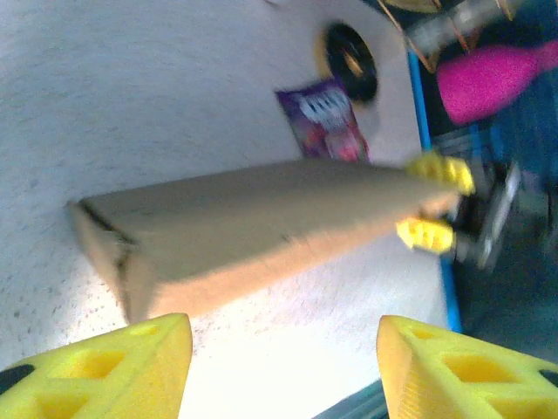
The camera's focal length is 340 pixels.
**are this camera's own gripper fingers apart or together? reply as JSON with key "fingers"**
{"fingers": "apart"}

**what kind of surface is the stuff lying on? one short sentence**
It's a pale, speckled flat surface.

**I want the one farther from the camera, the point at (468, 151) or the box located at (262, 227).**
The point at (468, 151).

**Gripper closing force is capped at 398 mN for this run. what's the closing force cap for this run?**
398 mN

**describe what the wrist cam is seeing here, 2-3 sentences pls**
A long brown cardboard box is held by a second gripper with yellow fingers, above a pale speckled surface. A purple packet and a roll of tape lie behind it, with a bright pink object and a blue-edged bin at the right. This camera's own yellow gripper fingers show at the bottom corners, and the right side of the shot is blurry.

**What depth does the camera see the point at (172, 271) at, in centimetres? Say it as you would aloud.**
Fifteen centimetres.

